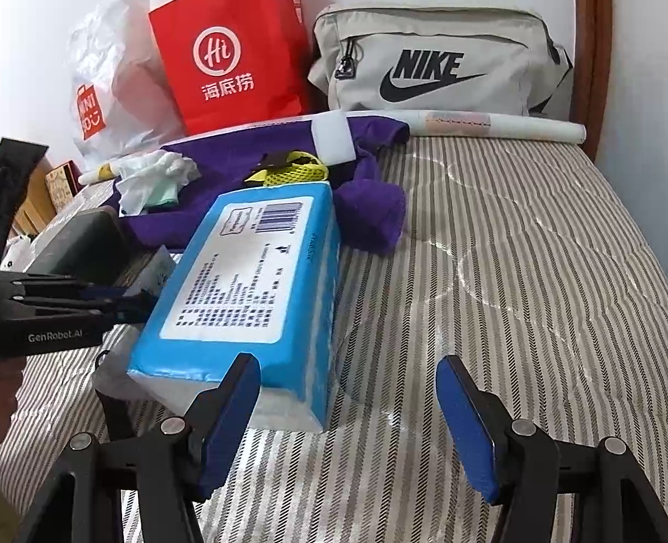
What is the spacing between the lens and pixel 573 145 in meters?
0.352

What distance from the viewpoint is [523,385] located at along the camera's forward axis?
0.516 ft

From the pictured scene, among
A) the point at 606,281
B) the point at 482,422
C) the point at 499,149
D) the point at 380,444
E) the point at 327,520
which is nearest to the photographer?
the point at 482,422

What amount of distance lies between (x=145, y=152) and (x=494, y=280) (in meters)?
0.552

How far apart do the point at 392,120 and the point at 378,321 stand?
25.9cm

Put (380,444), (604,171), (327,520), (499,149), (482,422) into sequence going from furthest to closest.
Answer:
(604,171)
(499,149)
(380,444)
(327,520)
(482,422)

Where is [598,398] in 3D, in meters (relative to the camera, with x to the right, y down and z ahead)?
(0.150, 0.073, 0.138)

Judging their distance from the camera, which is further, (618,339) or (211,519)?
(618,339)

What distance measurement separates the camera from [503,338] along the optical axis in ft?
0.599

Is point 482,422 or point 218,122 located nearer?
point 482,422

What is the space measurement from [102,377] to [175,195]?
0.734 feet

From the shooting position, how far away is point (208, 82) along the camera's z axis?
0.458 metres

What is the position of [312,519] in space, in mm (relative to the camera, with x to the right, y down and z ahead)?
(-12, 118, 128)

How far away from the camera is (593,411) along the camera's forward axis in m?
0.134

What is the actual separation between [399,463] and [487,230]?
19.4cm

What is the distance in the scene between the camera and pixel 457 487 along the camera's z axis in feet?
0.419

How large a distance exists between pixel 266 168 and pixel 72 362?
242mm

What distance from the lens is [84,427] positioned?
0.175 m

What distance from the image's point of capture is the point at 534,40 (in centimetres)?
31.7

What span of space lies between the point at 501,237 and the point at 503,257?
25 mm

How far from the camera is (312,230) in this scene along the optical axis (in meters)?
0.191

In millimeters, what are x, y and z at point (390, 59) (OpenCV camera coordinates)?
(70, -276, 371)

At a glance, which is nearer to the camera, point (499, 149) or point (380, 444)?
point (380, 444)
